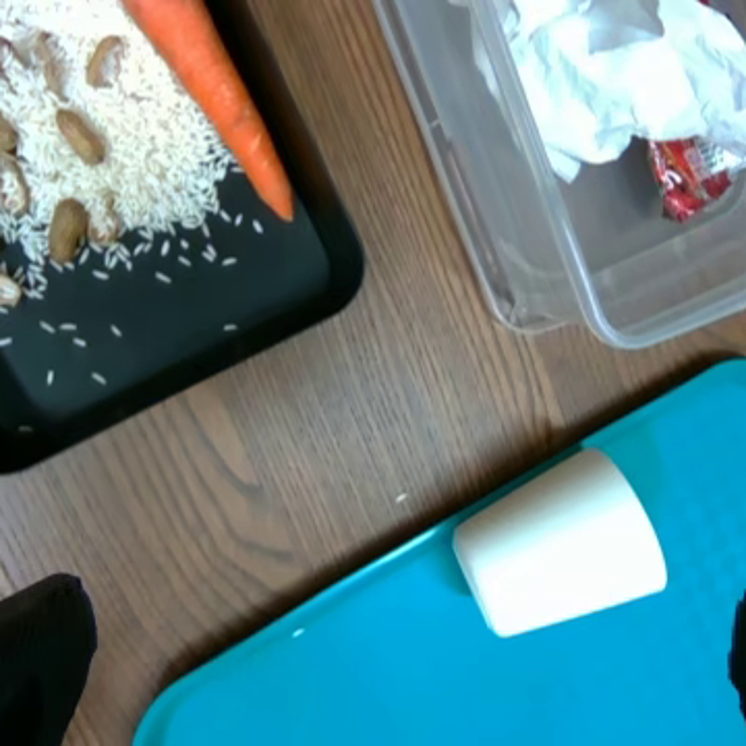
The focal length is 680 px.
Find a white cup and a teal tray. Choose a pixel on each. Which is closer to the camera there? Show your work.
White cup: at (560, 543), depth ≈ 31.9 cm
Teal tray: at (703, 684), depth ≈ 41.7 cm
Compare the depths: 31.9 < 41.7
Closer: white cup
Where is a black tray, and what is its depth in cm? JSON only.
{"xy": [61, 394], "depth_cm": 30.5}
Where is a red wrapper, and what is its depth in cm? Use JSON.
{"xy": [697, 177], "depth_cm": 34.3}
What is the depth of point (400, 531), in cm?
35.7
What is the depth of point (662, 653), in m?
0.406
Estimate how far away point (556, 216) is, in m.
0.259
